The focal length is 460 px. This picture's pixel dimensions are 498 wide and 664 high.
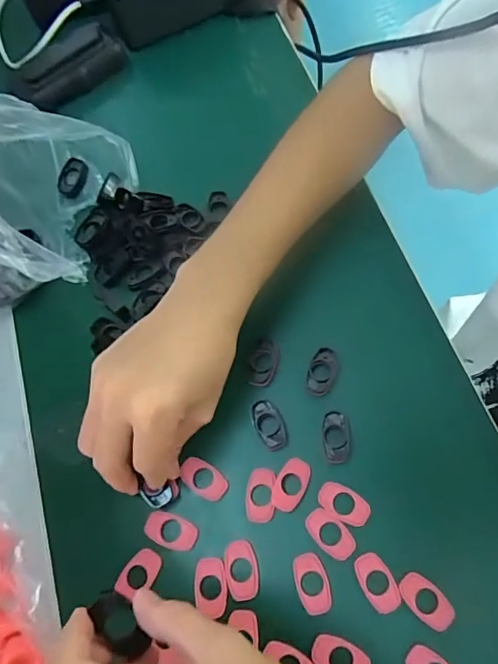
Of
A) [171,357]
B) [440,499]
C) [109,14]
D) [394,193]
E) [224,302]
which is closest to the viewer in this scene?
[171,357]

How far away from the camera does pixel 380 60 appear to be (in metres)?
0.314

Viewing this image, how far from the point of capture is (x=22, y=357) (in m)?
0.353

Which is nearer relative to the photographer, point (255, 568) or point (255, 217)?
point (255, 568)

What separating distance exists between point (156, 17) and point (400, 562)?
54.7 cm

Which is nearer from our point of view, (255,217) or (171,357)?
(171,357)

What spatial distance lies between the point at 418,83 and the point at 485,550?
327 mm

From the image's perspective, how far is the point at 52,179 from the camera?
1.336 ft

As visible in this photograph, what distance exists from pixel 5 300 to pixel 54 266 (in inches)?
2.15

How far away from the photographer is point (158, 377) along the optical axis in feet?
0.795

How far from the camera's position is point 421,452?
37.3 cm

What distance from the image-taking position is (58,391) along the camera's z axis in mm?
342

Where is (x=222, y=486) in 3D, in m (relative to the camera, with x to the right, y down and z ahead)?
(-0.016, 0.100, 0.294)

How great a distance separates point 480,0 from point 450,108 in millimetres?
54

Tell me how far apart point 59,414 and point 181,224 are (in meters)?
0.169

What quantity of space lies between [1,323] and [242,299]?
0.640ft

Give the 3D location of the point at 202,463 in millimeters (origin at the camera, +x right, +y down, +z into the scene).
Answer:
(-30, 87, 302)

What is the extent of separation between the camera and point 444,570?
0.323 m

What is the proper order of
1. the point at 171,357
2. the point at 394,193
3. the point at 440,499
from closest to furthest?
the point at 171,357, the point at 440,499, the point at 394,193

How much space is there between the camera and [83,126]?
384mm

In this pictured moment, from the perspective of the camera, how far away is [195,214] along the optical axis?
0.381 meters

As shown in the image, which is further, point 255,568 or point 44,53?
point 44,53

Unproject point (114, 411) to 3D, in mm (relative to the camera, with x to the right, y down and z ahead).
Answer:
(-70, 43, 248)
